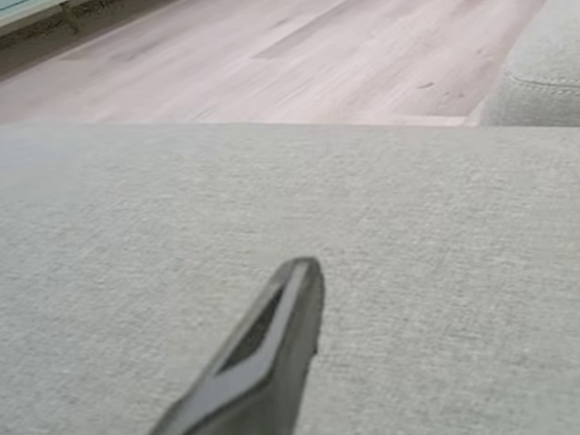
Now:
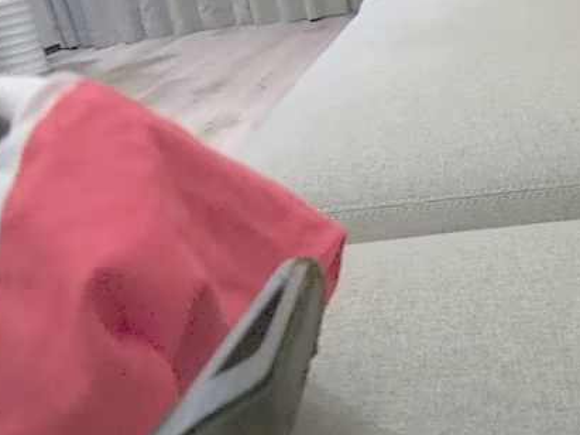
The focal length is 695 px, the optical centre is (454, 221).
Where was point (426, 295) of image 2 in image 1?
out of view
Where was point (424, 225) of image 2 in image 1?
out of view
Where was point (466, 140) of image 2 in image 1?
out of view
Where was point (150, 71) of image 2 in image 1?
out of view
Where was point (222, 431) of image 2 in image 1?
on the gripper
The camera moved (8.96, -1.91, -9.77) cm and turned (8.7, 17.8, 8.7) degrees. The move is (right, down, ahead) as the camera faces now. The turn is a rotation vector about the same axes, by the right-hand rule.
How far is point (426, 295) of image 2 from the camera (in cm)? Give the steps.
Same point in image 1: out of view, so can't triangulate
Estimated depth ≈ 35.0 cm
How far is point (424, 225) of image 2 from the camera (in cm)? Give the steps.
Same point in image 1: out of view, so can't triangulate
Estimated depth ≈ 57.3 cm
